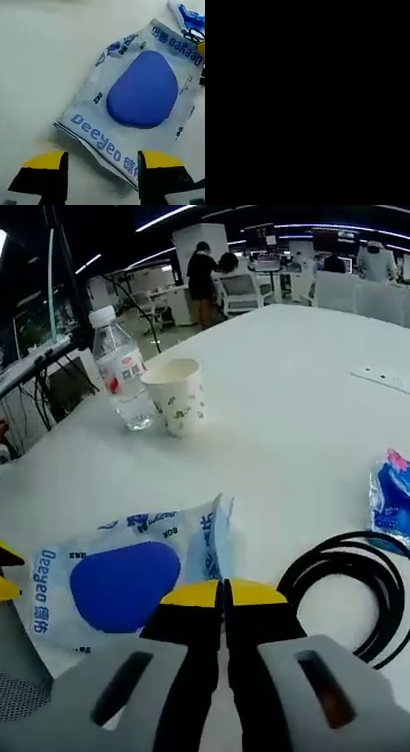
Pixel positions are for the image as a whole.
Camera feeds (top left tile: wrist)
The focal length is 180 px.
> Which of pixel [67, 49] and pixel [82, 193] is at the greater distance from the camera?
Pixel [67, 49]
> In terms of depth, which comes first from the camera: pixel [54, 67] or pixel [82, 129]?
Pixel [82, 129]
> Relative to the camera, is pixel [161, 87] farther off than pixel [95, 127]?
Yes
> Find the distance between pixel [32, 116] and the camera. Spell it out.
One hundred fifty-two millimetres
